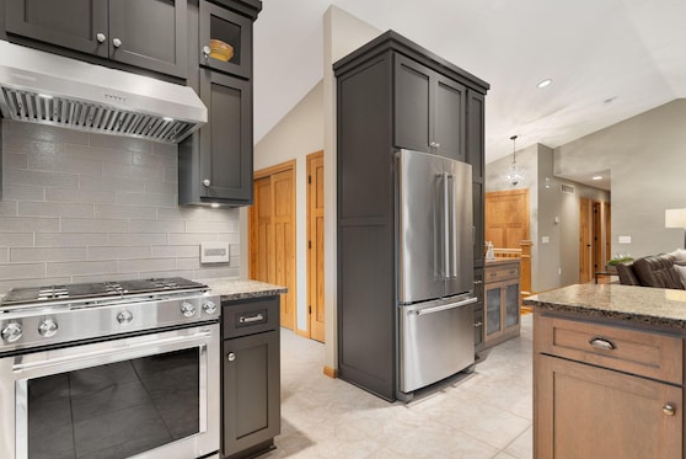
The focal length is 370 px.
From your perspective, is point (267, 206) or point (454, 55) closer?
point (454, 55)

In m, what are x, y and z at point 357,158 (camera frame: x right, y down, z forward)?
(0.12, -0.57, 2.99)

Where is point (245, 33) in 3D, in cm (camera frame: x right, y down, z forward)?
(-58, -117, 224)

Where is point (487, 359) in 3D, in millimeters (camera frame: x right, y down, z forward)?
(1436, 1296, 3590)

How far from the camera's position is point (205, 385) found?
1.73m

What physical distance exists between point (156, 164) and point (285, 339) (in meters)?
2.75

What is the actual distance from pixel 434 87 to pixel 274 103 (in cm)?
195

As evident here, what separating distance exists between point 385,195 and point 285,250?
2295 millimetres

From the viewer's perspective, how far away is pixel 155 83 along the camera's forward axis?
5.78 feet

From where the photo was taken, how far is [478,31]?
3707 millimetres

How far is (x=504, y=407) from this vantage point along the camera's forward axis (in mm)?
2561

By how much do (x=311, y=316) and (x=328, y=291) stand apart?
47.1 inches

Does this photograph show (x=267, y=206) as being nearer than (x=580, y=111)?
Yes

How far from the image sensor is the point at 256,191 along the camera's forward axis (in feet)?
17.0

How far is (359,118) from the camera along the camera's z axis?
298cm

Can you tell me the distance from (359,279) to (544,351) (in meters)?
1.57

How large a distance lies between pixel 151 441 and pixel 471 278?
2615 mm

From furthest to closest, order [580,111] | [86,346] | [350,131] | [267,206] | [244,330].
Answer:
[580,111] → [267,206] → [350,131] → [244,330] → [86,346]

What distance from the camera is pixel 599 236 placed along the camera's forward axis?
1036 cm

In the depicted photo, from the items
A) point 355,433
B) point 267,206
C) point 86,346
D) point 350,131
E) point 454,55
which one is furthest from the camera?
point 267,206

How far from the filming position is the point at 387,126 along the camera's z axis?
271cm

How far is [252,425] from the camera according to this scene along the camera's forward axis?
1.93 m

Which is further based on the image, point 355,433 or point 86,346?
point 355,433
